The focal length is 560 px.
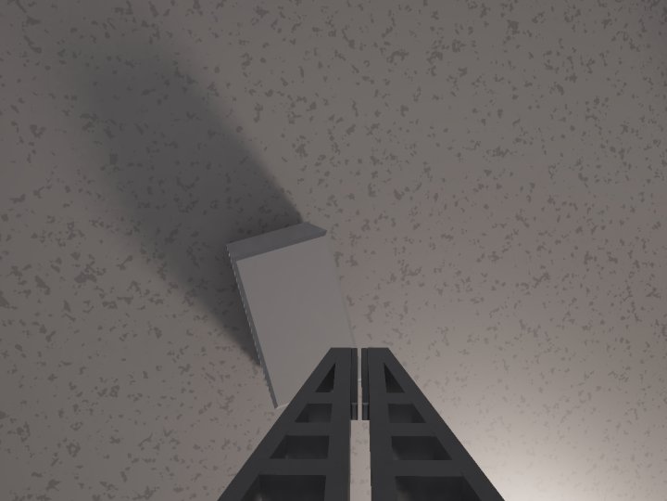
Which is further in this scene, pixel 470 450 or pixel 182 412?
pixel 470 450

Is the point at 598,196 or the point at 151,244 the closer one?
the point at 151,244

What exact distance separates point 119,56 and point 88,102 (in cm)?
1.9

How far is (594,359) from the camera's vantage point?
24.8 cm

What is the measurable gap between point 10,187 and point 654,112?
0.254m

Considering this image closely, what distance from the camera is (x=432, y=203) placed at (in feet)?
0.725

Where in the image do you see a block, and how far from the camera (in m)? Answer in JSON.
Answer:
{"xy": [292, 303], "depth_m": 0.174}

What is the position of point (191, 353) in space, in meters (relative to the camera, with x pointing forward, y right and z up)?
(0.207, -0.053, -0.038)

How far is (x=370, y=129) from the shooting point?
0.211 meters

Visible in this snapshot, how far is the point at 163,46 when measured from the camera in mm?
191

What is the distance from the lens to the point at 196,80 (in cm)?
19.5

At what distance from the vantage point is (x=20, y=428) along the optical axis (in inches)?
7.72

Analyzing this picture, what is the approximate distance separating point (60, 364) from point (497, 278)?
0.560 ft

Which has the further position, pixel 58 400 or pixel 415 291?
pixel 415 291

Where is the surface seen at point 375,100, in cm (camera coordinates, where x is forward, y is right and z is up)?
(21.1, 1.6, 5.7)

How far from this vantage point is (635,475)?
26.2 centimetres

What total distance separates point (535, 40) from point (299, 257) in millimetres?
135

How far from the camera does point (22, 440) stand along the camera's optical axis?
19.7 cm
